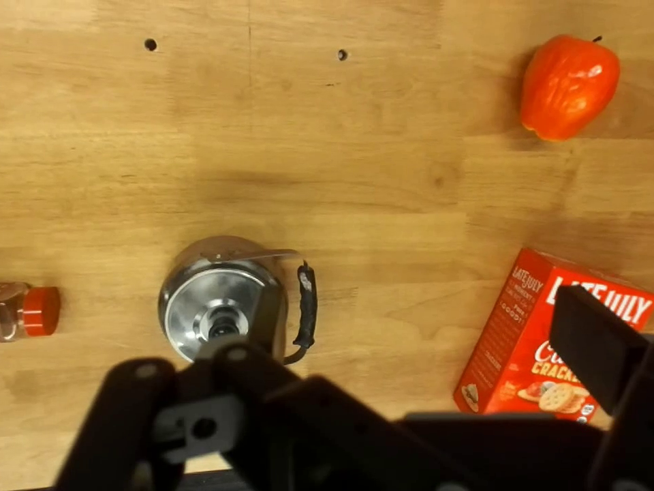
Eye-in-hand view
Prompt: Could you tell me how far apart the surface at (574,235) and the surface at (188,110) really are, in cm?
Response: 40.7 cm

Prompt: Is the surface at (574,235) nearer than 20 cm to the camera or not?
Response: No

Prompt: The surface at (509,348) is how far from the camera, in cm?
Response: 49.5 cm

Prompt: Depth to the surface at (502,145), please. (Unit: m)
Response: 0.480 m

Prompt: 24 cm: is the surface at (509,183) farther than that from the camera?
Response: Yes

